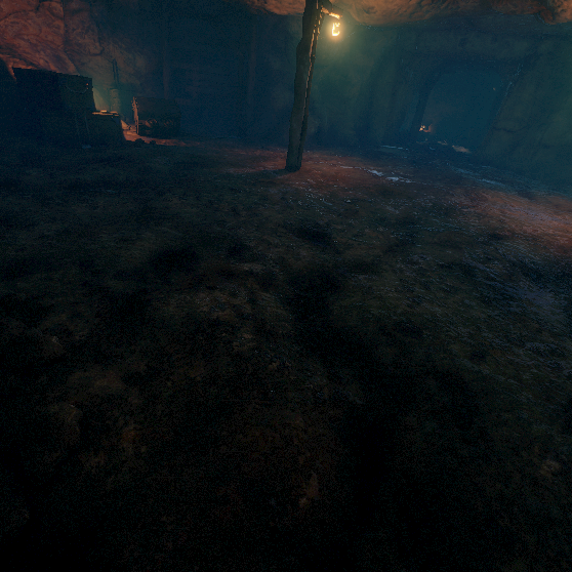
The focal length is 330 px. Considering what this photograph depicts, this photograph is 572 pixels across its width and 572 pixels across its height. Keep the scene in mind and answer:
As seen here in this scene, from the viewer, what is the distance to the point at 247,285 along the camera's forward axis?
373 cm

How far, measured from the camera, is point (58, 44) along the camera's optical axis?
1151 cm

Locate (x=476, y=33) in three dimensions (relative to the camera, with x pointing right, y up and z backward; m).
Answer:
(8.23, 10.94, -13.60)

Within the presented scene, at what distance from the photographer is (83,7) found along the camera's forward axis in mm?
11283

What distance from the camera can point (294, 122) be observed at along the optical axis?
899cm

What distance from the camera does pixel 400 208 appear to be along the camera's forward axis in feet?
24.5

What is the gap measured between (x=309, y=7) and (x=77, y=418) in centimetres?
959

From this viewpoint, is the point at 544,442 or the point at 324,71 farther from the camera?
the point at 324,71

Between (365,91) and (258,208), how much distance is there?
47.7 ft

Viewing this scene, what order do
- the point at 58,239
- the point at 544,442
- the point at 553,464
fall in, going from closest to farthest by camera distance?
the point at 553,464 < the point at 544,442 < the point at 58,239

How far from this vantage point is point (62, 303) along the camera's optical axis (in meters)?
3.11

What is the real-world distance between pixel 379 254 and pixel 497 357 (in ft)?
7.56

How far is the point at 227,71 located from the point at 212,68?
598 mm

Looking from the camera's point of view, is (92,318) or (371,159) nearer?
(92,318)

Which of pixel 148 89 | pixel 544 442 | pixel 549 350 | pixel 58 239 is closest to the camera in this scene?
pixel 544 442

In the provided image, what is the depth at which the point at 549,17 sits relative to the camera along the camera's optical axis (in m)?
8.67

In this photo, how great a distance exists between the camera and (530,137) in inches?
561

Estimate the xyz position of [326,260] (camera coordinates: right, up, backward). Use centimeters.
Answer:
(59, 38, -477)

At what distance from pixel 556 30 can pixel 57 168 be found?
16934mm

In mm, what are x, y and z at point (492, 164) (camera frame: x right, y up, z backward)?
(9774, 5774, -15174)

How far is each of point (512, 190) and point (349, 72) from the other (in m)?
8.87

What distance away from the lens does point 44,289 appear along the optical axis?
3.25 m
